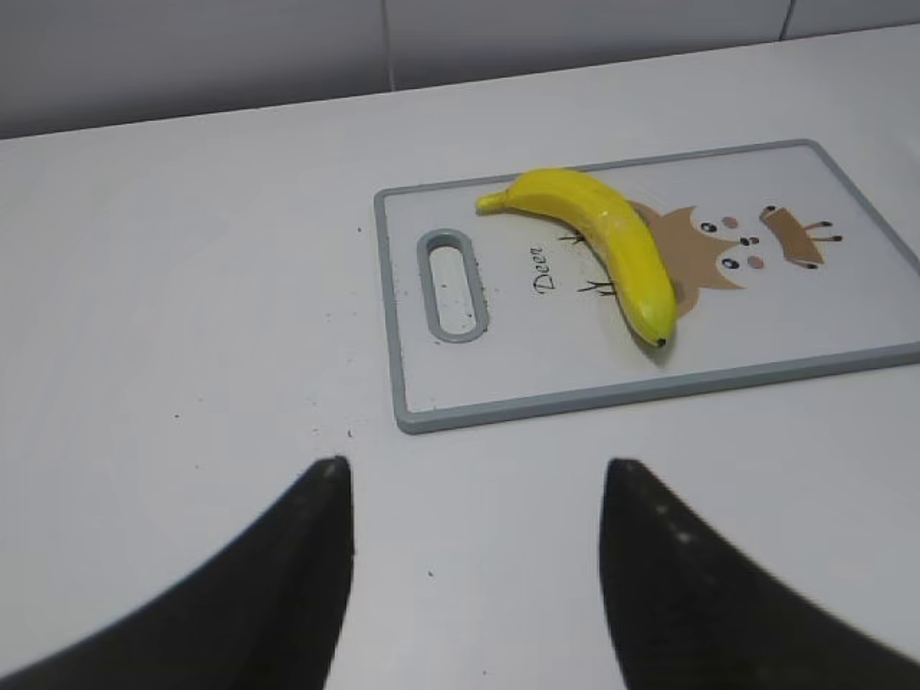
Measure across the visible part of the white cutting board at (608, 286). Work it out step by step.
Physical span ≈ 36.4 cm
Opposite edges: (387, 313), (908, 250)
Apparent span = √((908 − 387)² + (313 − 250)²) = 525 px
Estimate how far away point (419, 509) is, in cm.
38.1
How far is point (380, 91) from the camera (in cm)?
71.9
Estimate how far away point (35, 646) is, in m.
0.34
